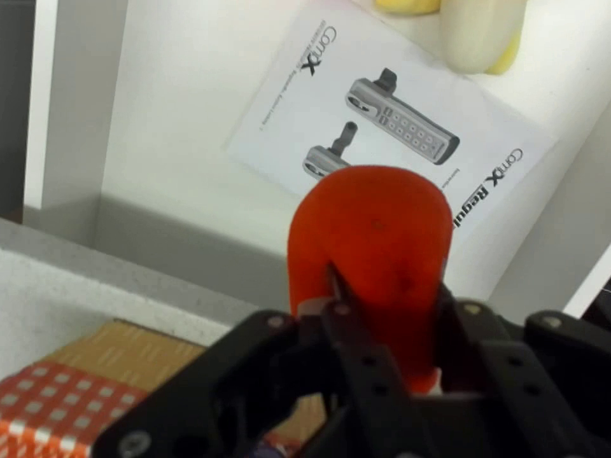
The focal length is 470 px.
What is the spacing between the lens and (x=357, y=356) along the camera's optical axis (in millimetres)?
100

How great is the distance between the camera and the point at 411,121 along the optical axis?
0.369m

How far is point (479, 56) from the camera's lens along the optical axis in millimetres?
299

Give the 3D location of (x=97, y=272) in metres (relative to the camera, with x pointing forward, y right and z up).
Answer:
(0.282, -0.128, -0.027)

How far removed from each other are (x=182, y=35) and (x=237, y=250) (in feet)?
0.627

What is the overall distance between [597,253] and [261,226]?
0.259 metres

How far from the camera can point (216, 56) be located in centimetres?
36.7

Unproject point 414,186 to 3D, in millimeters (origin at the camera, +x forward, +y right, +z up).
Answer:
(163, 37, 15)

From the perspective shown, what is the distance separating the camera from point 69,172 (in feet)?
1.187

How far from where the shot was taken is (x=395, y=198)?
0.158 metres

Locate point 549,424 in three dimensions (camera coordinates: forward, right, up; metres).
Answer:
(0.079, 0.041, -0.033)

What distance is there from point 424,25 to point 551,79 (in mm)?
103

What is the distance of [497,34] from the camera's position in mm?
293

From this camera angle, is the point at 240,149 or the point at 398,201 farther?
the point at 240,149

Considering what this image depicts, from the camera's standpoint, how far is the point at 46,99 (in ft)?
0.984

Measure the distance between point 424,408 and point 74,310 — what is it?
10.08 inches

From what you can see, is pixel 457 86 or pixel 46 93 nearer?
pixel 46 93

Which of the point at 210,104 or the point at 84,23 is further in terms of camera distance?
the point at 210,104

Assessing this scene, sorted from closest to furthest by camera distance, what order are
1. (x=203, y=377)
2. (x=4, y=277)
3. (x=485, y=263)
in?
(x=203, y=377) → (x=4, y=277) → (x=485, y=263)

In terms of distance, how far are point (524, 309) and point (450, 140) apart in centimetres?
14.4

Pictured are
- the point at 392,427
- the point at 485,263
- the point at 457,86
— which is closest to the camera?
the point at 392,427

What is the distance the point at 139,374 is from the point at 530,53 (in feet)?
1.101

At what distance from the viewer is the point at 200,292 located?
29.5cm
